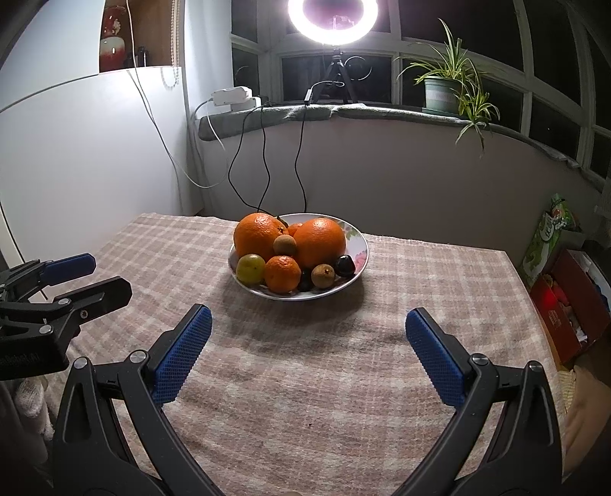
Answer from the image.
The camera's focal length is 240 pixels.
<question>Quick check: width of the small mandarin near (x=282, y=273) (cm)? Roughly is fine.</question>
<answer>4 cm.</answer>
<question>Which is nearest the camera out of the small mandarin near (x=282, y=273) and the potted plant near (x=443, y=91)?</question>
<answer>The small mandarin.</answer>
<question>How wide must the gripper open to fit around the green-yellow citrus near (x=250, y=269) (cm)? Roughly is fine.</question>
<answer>3 cm.</answer>
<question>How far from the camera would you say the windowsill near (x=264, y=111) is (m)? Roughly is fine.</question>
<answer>0.57 m.</answer>
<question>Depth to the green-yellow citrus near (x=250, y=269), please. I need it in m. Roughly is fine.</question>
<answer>0.24 m.</answer>
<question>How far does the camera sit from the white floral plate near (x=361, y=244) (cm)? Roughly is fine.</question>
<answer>30 cm.</answer>
